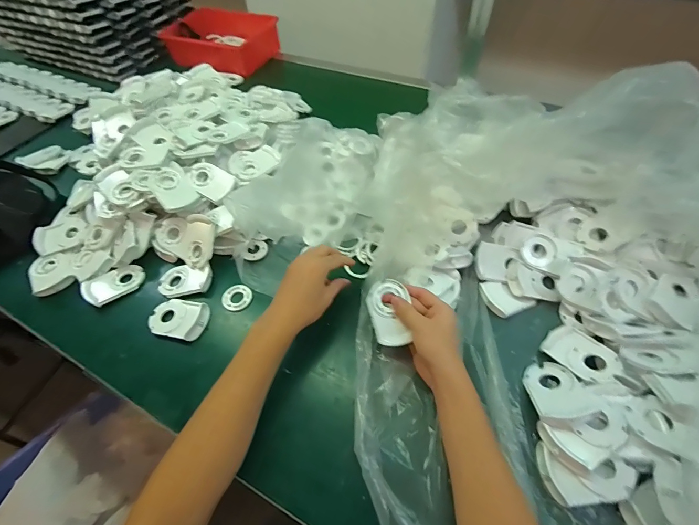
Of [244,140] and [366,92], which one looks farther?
[366,92]

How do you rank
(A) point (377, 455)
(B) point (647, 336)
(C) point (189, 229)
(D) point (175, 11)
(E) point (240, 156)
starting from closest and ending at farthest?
(A) point (377, 455) → (B) point (647, 336) → (C) point (189, 229) → (E) point (240, 156) → (D) point (175, 11)

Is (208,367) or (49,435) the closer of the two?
(208,367)

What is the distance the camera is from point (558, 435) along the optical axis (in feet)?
1.211

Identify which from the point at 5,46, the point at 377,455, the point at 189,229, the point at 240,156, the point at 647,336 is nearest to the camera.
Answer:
the point at 377,455

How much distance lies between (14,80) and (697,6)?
8.922ft

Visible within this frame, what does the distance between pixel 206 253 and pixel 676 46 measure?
2.348 m

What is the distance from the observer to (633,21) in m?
1.707

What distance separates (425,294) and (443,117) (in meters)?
0.328

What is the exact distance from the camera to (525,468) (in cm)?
35.9

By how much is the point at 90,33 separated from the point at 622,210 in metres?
1.286

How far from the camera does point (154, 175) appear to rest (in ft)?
1.869

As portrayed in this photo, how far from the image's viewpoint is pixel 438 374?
1.279 ft

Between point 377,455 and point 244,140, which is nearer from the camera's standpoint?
point 377,455

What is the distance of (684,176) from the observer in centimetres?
43.3

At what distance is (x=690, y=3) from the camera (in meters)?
1.548

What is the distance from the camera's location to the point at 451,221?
53.8 centimetres

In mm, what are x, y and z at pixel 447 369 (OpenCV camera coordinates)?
(113, 122, 387)

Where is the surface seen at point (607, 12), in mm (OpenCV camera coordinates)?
(1338, -1291, 1745)

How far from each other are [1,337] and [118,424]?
30.38 inches

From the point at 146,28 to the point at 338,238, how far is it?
3.262 feet

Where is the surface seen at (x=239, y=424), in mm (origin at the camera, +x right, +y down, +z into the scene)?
(-115, 168, 351)

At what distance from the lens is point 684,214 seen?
446 mm
